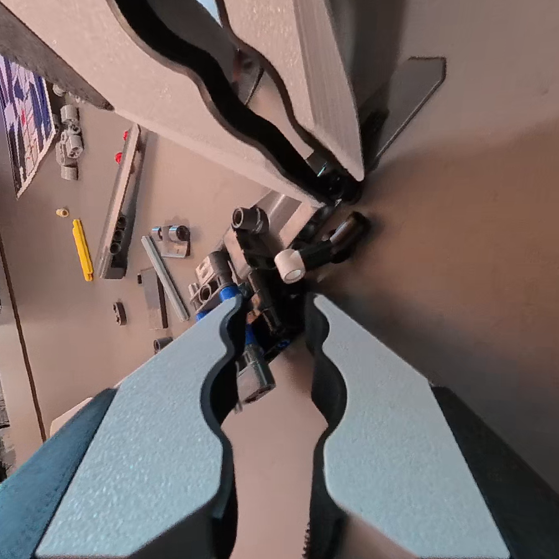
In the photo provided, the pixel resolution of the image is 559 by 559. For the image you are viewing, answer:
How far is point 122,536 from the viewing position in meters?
0.060

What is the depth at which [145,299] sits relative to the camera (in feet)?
0.804

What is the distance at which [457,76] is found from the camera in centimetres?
12.1

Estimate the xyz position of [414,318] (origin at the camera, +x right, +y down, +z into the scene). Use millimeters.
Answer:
(39, 13, 129)

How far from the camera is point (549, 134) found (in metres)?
0.105

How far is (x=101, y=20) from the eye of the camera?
0.116 m

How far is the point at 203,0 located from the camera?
20.5 centimetres

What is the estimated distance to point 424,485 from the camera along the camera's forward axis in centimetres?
6.9

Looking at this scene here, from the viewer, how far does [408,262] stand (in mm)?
131

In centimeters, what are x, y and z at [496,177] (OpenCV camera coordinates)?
(5.2, -2.2, 11.3)

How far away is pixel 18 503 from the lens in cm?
6.5

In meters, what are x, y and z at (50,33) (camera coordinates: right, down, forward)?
(-0.056, -0.058, 0.120)
